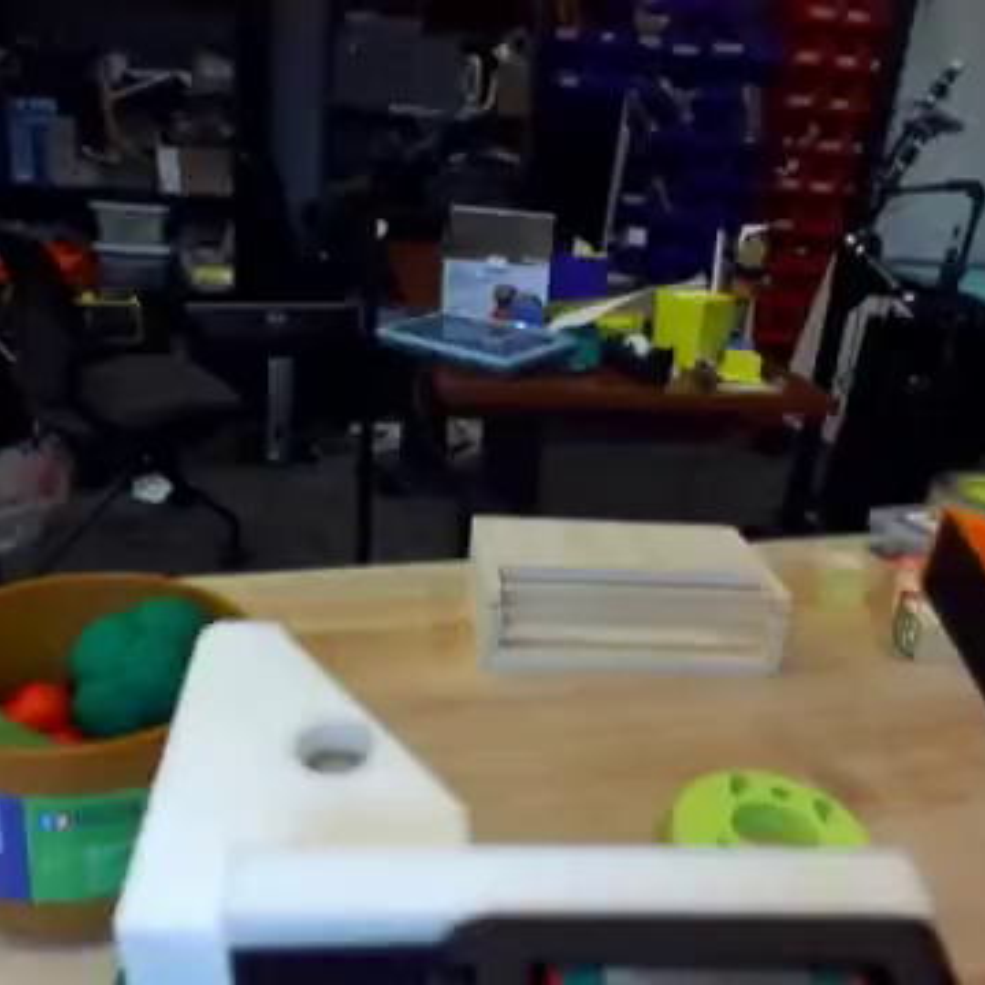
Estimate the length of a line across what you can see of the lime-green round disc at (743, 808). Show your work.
Actual size ≈ 8.3 cm
Edges: (674, 807), (849, 811)
Size in the image = √((849 - 674)² + (811 - 807)²) = 175 px
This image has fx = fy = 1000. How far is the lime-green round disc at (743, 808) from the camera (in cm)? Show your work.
Distance from the camera = focal length × actual size / size in the image = 1000 × 8.3 / 175 = 47.4 cm
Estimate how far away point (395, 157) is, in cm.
358.7
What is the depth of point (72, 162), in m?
3.52
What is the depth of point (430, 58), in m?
3.48
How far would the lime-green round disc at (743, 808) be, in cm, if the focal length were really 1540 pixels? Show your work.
Distance from the camera = focal length × actual size / size in the image = 1540 × 8.3 / 175 = 73.0 cm
